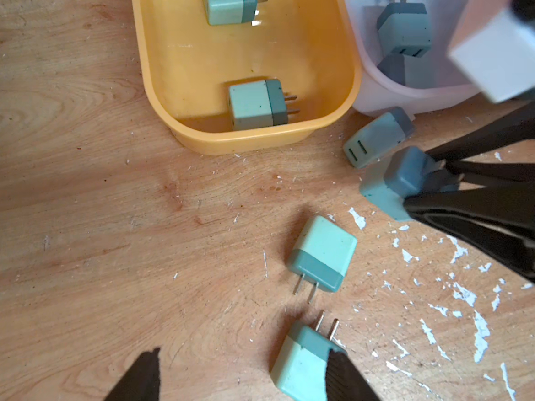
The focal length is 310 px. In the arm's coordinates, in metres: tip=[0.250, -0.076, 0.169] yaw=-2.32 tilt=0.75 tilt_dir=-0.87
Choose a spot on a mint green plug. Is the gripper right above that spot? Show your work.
Mint green plug: pixel (302, 359)
Where the gripper would land: (216, 315)
Gap right in the picture ≈ 0.060 m
Gap up in the picture ≈ -0.026 m
Picture right, in the arm's axes = (cos(yaw), sin(yaw)) = (cos(-2.32), sin(-2.32)) = (-0.681, -0.732)
Picture up, in the arm's axes = (-sin(yaw), cos(yaw)) = (0.732, -0.681)
Move = gap right · picture right + gap up · picture up = 0.060 · (-0.681, -0.732) + (-0.026) · (0.732, -0.681) = (-0.060, -0.026) m
Goal = tip + move = (0.250, -0.076) + (-0.060, -0.026) = (0.190, -0.102) m
Distance to move = √((-0.060)² + (-0.026)²) = 0.065 m
Lined up (within 0.02 m)? 0.065 ≥ 0.02, so no
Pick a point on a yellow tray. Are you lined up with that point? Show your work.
Yellow tray: pixel (296, 45)
Where the gripper would land: (216, 315)
Gap right in the picture ≈ 0.074 m
Gap up in the picture ≈ 0.238 m
Picture right, in the arm's axes = (cos(yaw), sin(yaw)) = (cos(-2.32), sin(-2.32)) = (-0.681, -0.732)
Picture up, in the arm's axes = (-sin(yaw), cos(yaw)) = (0.732, -0.681)
Move = gap right · picture right + gap up · picture up = 0.074 · (-0.681, -0.732) + 0.238 · (0.732, -0.681) = (0.124, -0.216) m
Goal = tip + move = (0.250, -0.076) + (0.124, -0.216) = (0.374, -0.292) m
Distance to move = √(0.124² + (-0.216)²) = 0.249 m
Lined up (within 0.02 m)? 0.249 ≥ 0.02, so no
